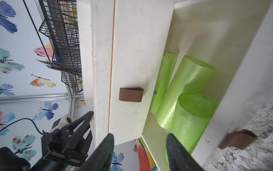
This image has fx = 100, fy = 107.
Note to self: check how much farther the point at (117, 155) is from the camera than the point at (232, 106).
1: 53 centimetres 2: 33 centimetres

1

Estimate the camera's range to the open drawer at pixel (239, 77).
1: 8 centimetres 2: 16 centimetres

1

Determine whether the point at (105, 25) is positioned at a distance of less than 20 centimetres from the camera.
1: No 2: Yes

2

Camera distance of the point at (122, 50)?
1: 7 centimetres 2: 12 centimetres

2

